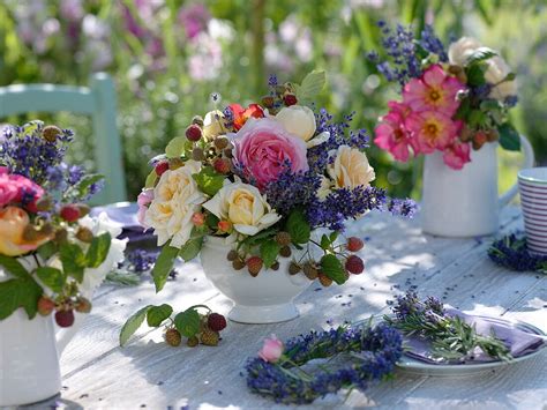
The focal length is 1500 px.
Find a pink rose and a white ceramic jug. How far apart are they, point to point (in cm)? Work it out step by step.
Pink rose: at (268, 150), depth: about 156.9 cm
White ceramic jug: at (465, 193), depth: about 202.1 cm
Offset across the image: about 26.8 cm
Depth offset = 202.1 - 156.9 = 45.2 cm
Total distance = sqrt(offset across the image^2 + depth offset^2) = sqrt(26.8^2 + 45.2^2) = 52.5 cm
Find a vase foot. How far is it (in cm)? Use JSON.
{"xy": [263, 313], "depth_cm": 166.6}
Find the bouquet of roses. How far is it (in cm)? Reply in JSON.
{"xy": [265, 185], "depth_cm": 157.2}
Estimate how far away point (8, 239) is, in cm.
138.1
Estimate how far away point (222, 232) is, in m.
1.604
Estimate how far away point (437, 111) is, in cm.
192.1
